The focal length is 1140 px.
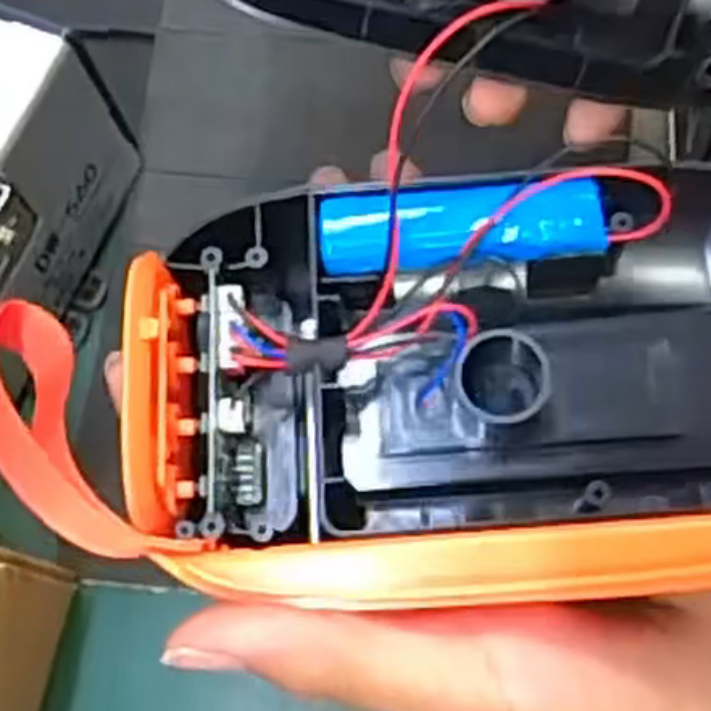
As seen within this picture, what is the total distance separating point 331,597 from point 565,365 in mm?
86

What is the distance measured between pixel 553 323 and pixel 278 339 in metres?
0.074

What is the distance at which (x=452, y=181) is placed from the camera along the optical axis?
0.890 feet

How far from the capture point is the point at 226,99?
36.5 cm

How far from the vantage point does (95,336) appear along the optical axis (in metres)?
0.349

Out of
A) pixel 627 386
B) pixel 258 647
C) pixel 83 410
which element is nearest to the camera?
pixel 258 647

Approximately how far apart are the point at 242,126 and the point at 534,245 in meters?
0.137

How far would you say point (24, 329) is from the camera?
11.20 inches

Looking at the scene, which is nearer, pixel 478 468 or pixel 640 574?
pixel 640 574

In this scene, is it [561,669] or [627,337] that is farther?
[627,337]

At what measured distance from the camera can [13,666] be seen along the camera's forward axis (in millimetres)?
316

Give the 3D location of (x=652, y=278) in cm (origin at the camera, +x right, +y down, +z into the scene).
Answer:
(7.7, -2.0, 29.4)

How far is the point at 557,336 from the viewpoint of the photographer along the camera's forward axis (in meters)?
0.286

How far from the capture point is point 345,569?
0.797ft

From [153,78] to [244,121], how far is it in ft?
0.105

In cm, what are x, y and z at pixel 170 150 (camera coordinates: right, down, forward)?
(-5.9, -6.6, 36.4)

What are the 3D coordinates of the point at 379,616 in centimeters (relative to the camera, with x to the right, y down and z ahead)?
(0.5, 5.3, 23.8)

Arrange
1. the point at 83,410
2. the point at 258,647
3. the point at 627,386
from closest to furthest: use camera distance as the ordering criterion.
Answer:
the point at 258,647, the point at 627,386, the point at 83,410

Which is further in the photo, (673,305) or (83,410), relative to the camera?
(83,410)

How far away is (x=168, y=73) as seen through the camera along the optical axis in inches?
14.33

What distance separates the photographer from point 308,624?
233mm

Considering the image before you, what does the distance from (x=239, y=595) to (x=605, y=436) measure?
0.319 ft

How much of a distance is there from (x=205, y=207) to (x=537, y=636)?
18.2cm
